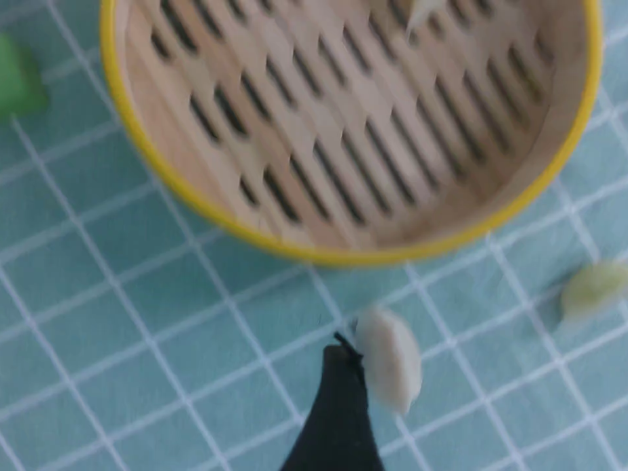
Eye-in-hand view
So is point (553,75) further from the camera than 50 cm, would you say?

No

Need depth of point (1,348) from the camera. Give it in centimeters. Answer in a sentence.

In camera coordinates, point (1,348) has a depth of 30.6 cm.

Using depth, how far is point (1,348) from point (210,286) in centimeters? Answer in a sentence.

A string stretched from point (1,348) to point (210,286) would measure 11.6 cm.

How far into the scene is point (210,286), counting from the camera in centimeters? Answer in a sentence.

The depth of point (210,286) is 31.8 cm.

